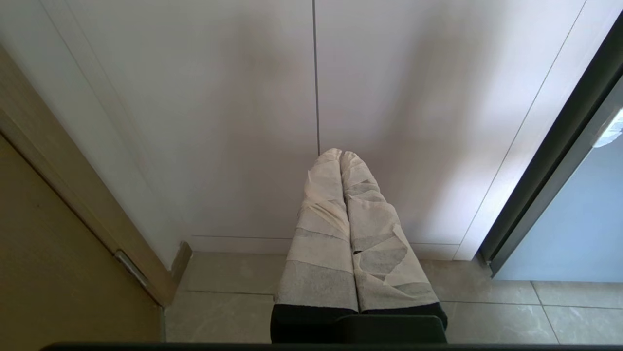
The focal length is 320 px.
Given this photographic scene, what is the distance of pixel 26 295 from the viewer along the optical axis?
0.511 meters

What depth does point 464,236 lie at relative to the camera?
1.019 metres

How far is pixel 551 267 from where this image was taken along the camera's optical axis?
0.976 meters

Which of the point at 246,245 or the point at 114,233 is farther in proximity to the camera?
the point at 246,245

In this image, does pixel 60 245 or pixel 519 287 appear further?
pixel 519 287

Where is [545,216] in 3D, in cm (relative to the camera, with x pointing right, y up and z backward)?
(59.6, -9.4, -80.3)

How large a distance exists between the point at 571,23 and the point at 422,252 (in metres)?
0.761

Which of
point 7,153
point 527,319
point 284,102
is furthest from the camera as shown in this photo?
point 527,319

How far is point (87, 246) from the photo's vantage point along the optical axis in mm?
674

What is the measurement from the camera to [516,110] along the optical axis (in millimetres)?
679

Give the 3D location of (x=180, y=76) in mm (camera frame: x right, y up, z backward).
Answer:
(-278, 218, -665)

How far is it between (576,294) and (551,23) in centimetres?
89.0

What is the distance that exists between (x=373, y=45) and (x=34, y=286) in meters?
0.731

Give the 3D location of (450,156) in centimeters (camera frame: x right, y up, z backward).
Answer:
(34.0, 5.9, -77.8)

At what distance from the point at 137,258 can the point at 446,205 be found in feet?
2.863

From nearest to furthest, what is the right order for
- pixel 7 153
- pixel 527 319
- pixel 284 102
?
1. pixel 7 153
2. pixel 284 102
3. pixel 527 319

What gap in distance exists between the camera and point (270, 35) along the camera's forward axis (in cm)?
59.4

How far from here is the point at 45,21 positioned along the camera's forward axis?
0.570 metres

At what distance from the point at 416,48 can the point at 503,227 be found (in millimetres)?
659

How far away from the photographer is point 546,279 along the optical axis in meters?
1.027

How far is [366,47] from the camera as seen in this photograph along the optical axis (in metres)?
0.599

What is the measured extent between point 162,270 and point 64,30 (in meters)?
0.693

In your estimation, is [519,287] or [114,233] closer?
[114,233]
